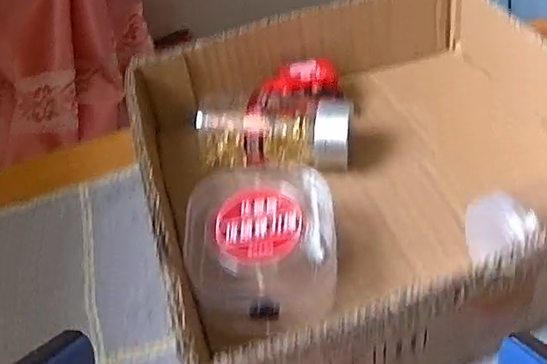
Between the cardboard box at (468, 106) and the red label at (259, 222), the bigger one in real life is the cardboard box.
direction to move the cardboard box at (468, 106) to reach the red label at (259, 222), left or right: left
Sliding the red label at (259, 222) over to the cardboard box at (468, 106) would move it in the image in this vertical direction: up.
